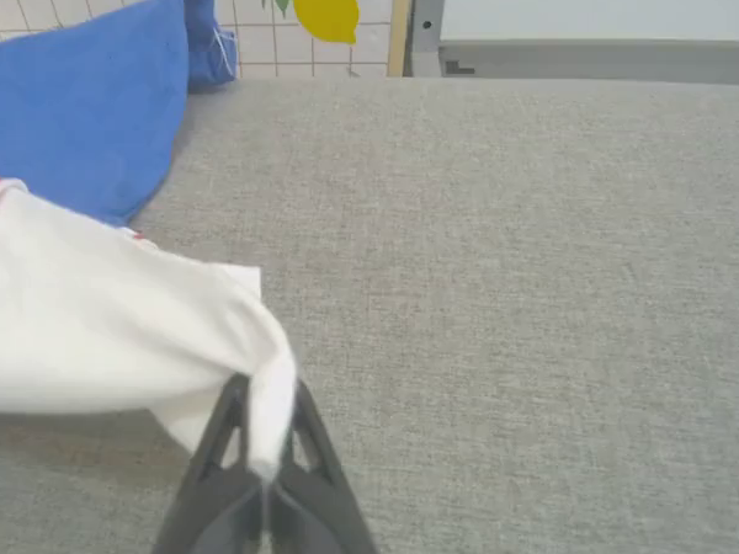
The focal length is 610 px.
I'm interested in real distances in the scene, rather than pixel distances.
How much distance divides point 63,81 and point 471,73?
2.413 ft

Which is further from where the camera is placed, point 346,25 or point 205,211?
point 346,25

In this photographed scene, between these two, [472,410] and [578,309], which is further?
[578,309]

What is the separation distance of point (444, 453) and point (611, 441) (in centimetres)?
4.5

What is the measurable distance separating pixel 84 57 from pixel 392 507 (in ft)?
0.779

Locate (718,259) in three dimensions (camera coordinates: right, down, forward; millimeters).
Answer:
(116, -5, 232)

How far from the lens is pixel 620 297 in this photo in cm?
21.5

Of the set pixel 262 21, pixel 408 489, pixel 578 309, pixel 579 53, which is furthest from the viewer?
pixel 579 53

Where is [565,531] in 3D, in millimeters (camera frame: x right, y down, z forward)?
(48, 63, 156)

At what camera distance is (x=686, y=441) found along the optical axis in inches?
7.04

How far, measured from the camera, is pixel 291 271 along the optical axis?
0.210m

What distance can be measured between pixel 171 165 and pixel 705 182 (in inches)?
8.20

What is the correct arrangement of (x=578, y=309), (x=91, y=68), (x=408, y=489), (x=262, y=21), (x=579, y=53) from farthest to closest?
(x=579, y=53)
(x=262, y=21)
(x=91, y=68)
(x=578, y=309)
(x=408, y=489)

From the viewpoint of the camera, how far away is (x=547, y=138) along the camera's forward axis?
27.6 cm

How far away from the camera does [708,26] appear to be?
34.33 inches

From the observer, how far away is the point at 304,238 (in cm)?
22.2

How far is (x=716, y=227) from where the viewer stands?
244 mm

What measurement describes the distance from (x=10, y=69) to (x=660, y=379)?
285 millimetres

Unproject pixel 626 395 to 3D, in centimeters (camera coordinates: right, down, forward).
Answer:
(7.2, 3.5, 18.7)

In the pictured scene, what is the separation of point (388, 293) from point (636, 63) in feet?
2.692

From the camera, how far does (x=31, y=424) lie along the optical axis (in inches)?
6.24

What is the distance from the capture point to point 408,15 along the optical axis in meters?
0.710

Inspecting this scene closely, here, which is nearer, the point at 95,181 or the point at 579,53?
the point at 95,181
